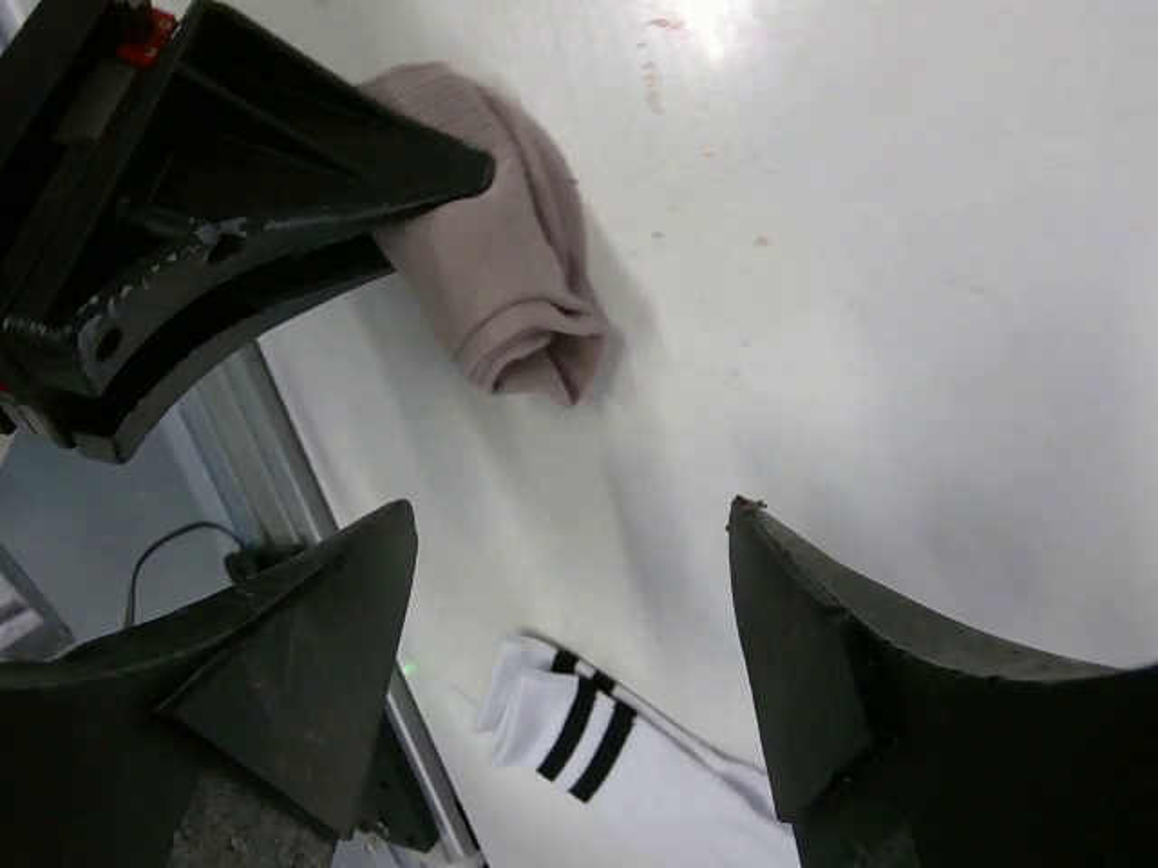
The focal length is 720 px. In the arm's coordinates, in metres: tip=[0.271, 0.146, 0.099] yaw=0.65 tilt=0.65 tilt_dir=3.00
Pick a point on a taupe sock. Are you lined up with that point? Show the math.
Taupe sock: at (496, 261)
Where the gripper would land if lowered straight down: (716, 384)
Offset right in the image ≈ -0.051 m
Offset up in the image ≈ 0.041 m
Image right, in the arm's axes = (cos(yaw), sin(yaw)) = (cos(0.65), sin(0.65)) = (0.796, 0.605)
Image up, in the arm's axes = (-sin(yaw), cos(yaw)) = (-0.605, 0.796)
Move = offset right × image right + offset up × image up = -0.051 × (0.796, 0.605) + 0.041 × (-0.605, 0.796) = (-0.065, 0.002) m
New position = tip + move = (0.271, 0.146) + (-0.065, 0.002) = (0.206, 0.148) m
Length of the move = √((-0.065)² + 0.002²) = 0.065 m
Lined up (within 0.02 m)? 0.065 ≥ 0.02, so no
